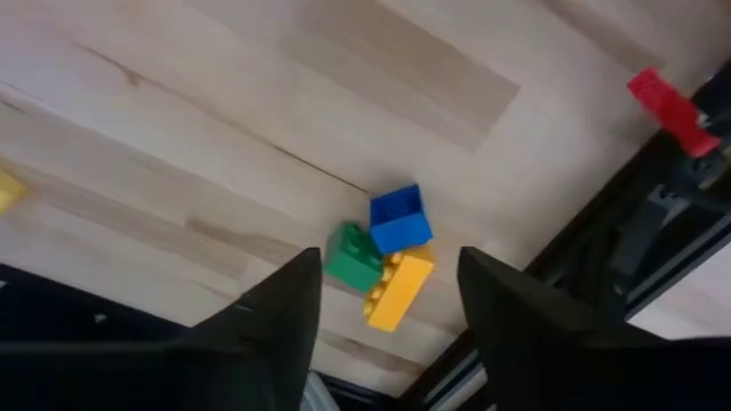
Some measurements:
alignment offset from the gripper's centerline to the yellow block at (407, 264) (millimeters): 14 right, 53 down
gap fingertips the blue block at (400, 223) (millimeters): 95
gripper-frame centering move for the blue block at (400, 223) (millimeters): 9 right, 26 down
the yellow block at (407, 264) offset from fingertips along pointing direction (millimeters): 95
